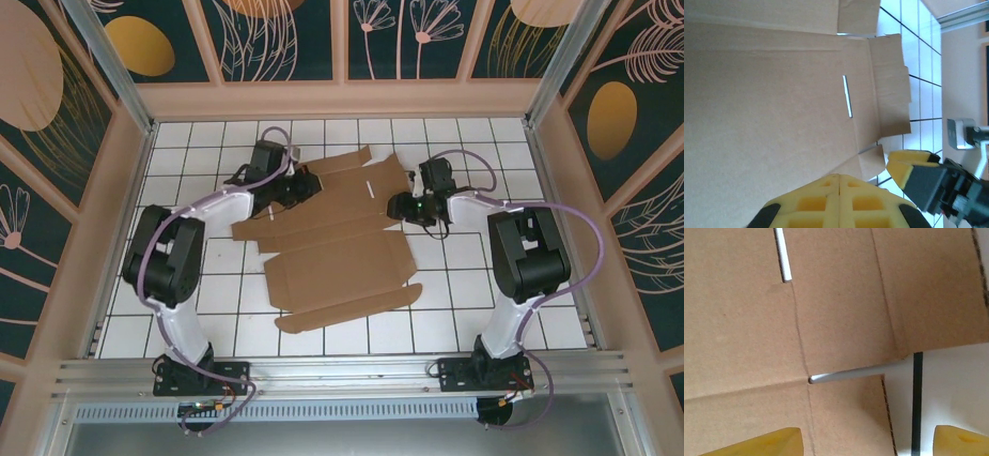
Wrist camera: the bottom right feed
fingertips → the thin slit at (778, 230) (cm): 12
